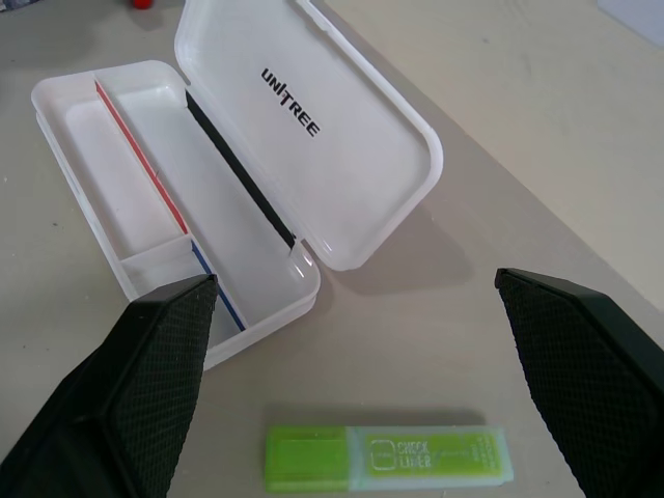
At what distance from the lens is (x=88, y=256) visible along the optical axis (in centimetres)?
21.9

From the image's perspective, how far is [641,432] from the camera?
5.8 centimetres

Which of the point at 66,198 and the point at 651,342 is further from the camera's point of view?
the point at 66,198

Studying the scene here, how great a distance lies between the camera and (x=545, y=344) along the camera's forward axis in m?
0.081

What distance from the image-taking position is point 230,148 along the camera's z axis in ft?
0.839

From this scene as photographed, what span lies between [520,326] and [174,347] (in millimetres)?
74

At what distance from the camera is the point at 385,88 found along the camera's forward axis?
0.619 feet

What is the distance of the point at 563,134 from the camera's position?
15.72 inches

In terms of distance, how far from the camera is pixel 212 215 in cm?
24.6

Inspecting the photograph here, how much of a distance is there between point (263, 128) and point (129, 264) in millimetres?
109

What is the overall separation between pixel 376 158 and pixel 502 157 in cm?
20.9

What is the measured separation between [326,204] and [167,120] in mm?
129

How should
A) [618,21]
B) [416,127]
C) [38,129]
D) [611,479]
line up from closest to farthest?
[611,479]
[416,127]
[38,129]
[618,21]

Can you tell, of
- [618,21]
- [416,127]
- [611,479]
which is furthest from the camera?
[618,21]

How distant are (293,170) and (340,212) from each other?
3.9cm

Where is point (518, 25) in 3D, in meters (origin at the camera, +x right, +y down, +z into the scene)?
(0.241, -0.278, 0.507)

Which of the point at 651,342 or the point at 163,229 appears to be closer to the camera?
the point at 651,342

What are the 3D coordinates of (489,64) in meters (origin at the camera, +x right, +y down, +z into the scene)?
(0.178, -0.199, 0.444)

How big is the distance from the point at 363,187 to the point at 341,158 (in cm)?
2.0

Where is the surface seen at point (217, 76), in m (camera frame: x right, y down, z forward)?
(-0.071, -0.112, 0.266)

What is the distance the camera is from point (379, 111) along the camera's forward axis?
199mm

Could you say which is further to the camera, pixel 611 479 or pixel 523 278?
pixel 523 278

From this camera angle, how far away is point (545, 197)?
344 mm
